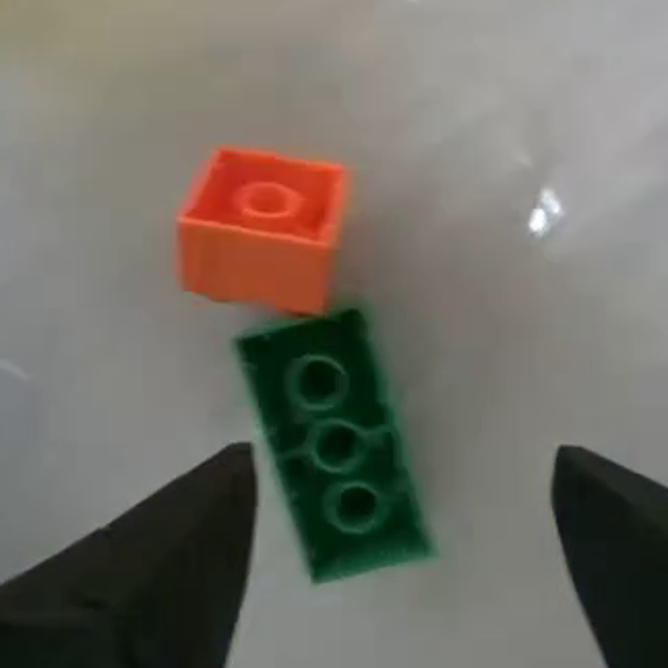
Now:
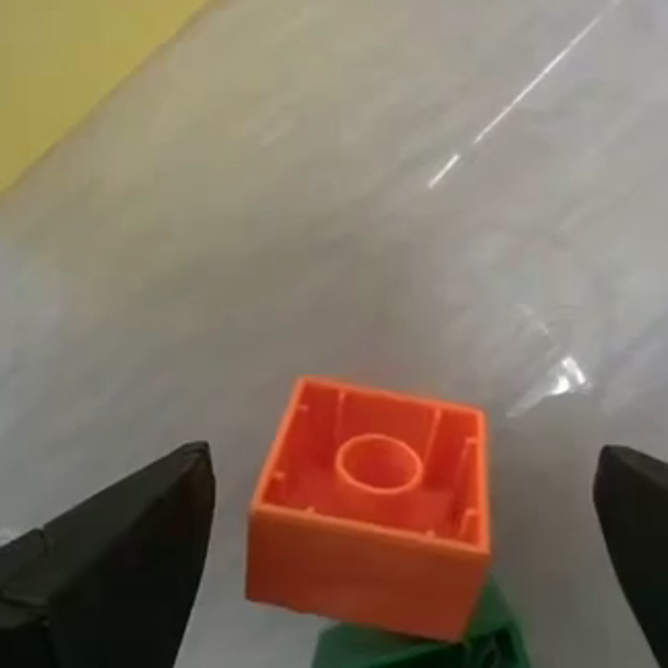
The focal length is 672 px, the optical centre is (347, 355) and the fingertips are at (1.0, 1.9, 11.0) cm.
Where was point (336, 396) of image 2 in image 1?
[247, 155]
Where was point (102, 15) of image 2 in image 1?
out of view
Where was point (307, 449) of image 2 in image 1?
[219, 189]
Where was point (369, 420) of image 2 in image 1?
[266, 174]
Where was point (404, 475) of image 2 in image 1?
[285, 206]
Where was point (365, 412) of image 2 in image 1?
[264, 169]
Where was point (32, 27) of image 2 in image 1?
out of view
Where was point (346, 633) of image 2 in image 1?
[262, 319]
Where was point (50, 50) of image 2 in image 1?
out of view
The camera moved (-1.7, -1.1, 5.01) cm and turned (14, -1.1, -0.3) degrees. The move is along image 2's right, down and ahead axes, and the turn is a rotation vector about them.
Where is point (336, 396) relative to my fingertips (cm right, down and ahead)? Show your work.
Match in image 1: (247, 155)
Lens distortion: small
Corrected for the turn = (247, 155) rotated by (-14, 1.1, 0.3) degrees = (265, 325)
Disparity in x = 265 - 336 = -71 px
Pixels from centre = 265 - 347 = -82 px
Depth = (focal length × move right - pixels from centre × move ahead) / disparity = (672 × (-1.7) - (-82) × 5.01) / (-71) = (-1142.4 - (-410.82)) / (-71) = -731.58 / (-71) = 10.3 cm
Right of the camera = (x - centre x) × depth / focal length = (336 - 347) × 10.3 / 672 = -0.2 cm
Down from the camera = (y - centre y) × depth / focal length = (396 - 355) × 10.3 / 672 = 0.6 cm
Offset = (right, down, depth) - fingertips = (-0.2, 0.6, 10.3) - (1.0, 1.9, 11.0) = (-1.2, -1.3, -0.7) cm
Between the fingers? maybe
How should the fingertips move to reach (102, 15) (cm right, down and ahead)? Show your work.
Match in image 1: out of view, so can't triangulate
Estimated depth ≈ 11.3 cm
Right of the camera = (x - centre x) × depth / focal length = (102 - 347) × 11.3 / 672 = -4.1 cm
Down from the camera = (y - centre y) × depth / focal length = (15 - 355) × 11.3 / 672 = -5.7 cm
Offset = (right, down, depth) - fingertips = (-4.1, -5.7, 11.3) - (1.0, 1.9, 11.0) = (-5.1, -7.6, 0.3) cm
Between the fingers? no
